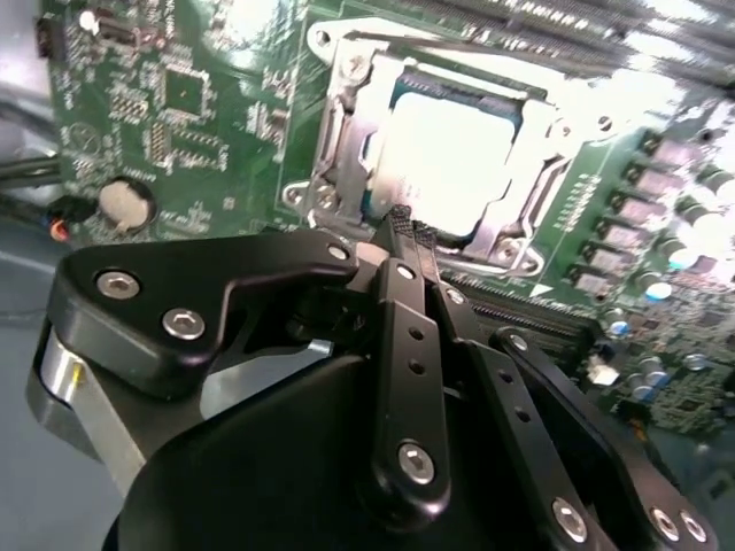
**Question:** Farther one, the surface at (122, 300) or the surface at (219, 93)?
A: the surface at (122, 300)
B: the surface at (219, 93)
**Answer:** B: the surface at (219, 93)

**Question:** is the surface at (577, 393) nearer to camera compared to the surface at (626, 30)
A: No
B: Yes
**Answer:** B: Yes

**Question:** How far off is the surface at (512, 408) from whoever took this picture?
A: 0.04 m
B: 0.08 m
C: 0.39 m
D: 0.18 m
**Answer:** B: 0.08 m

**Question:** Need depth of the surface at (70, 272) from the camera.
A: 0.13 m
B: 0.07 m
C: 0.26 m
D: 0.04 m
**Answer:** B: 0.07 m

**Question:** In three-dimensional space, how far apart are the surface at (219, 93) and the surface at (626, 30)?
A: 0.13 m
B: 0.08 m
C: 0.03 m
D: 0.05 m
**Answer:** A: 0.13 m

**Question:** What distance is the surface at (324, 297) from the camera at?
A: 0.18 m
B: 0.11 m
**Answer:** B: 0.11 m

